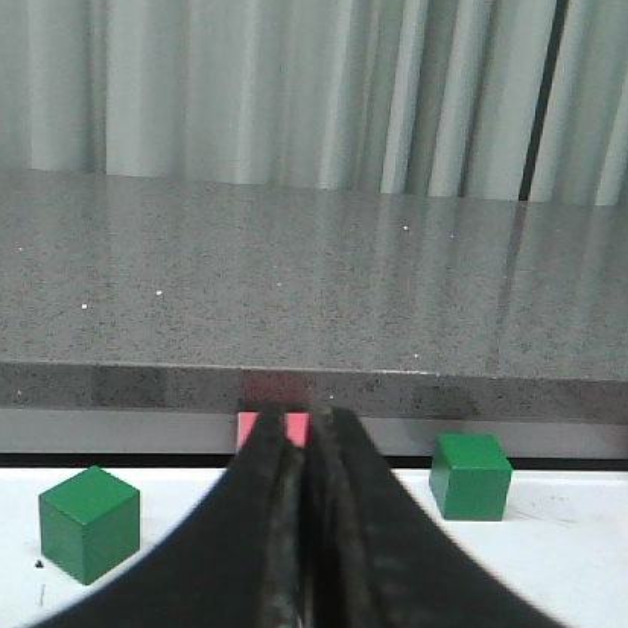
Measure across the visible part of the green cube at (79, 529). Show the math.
Physical size ≈ 7.6 cm
Endpoints: (43, 554), (138, 490)
Size in the image = √((138 - 43)² + (554 - 490)²) = 115 px
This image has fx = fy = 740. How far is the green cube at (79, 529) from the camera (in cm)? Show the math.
Depth = focal length · physical size / size in the image = 740 · 7.6 / 115 = 48.9 cm
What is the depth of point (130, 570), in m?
0.07
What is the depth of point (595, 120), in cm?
118.2
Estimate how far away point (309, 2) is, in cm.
107.6
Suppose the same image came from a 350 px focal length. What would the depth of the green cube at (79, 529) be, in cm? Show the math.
Depth = focal length · physical size / size in the image = 350 · 7.6 / 115 = 23.1 cm
